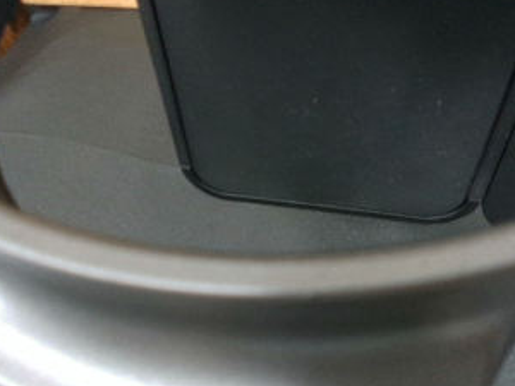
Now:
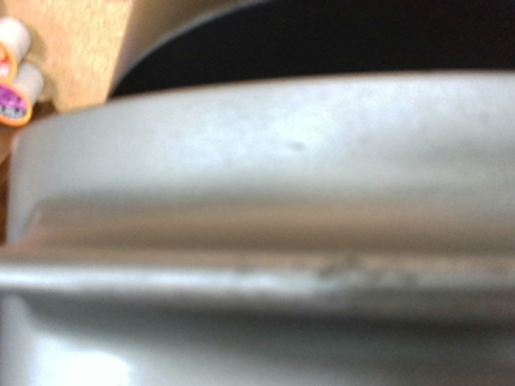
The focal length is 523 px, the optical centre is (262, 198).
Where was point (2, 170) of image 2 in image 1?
out of view
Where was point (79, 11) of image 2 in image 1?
out of view
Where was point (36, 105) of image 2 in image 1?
out of view
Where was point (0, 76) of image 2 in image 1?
out of view
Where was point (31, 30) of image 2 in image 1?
out of view
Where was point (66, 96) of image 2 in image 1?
out of view
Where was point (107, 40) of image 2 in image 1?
out of view
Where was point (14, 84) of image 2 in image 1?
out of view
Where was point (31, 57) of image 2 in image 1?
out of view
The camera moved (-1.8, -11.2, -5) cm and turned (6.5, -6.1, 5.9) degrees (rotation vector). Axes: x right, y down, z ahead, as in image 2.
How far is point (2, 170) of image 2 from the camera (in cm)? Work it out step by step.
Match in image 1: out of view, so can't triangulate
Depth ≈ 48.8 cm
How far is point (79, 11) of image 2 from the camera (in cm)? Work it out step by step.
Match in image 1: out of view, so can't triangulate
Depth ≈ 47.0 cm
